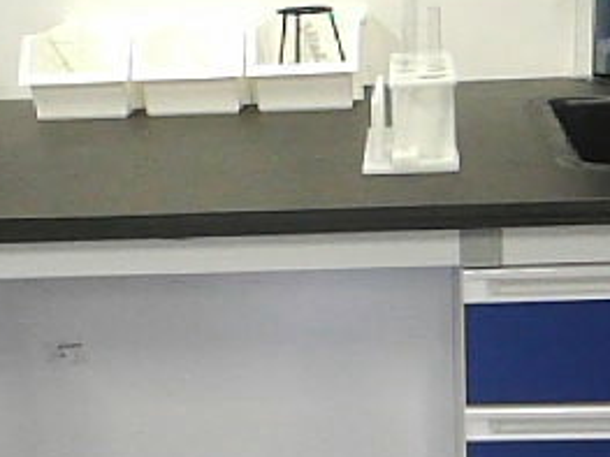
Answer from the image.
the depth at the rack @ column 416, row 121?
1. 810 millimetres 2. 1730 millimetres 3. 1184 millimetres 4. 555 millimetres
3
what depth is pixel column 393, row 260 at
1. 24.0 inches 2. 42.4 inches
2
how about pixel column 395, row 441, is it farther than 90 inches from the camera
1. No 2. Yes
1
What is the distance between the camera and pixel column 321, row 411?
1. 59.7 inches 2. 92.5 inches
1
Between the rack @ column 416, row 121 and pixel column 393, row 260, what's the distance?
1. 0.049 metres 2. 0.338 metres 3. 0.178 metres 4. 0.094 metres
3
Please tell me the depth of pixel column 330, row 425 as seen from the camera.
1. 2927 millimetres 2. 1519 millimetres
2
